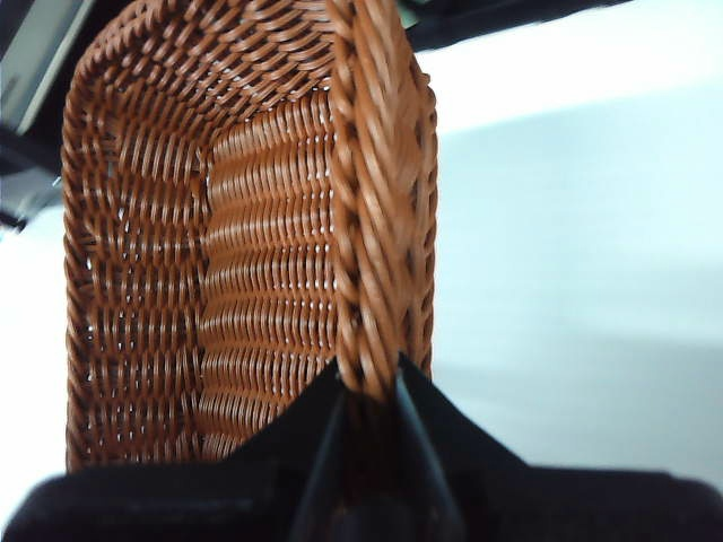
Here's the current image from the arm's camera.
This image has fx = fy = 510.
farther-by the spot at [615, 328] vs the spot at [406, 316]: 14.3 cm.
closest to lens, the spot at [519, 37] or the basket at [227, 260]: The basket at [227, 260].
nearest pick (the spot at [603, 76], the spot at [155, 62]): The spot at [155, 62].
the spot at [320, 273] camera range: 20.2 cm.
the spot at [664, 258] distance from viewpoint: 27.2 cm.
